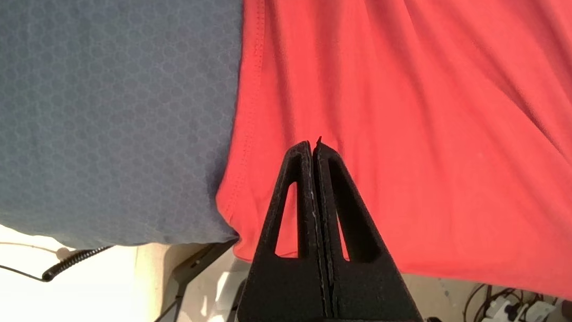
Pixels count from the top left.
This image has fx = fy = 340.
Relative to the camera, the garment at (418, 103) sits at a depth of 0.26 m.
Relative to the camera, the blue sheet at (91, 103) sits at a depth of 0.18 m.
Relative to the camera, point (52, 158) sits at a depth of 0.18 m.
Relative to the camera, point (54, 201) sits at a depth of 0.19 m.
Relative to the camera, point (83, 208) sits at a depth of 0.20 m.
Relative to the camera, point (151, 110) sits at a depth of 0.19 m.
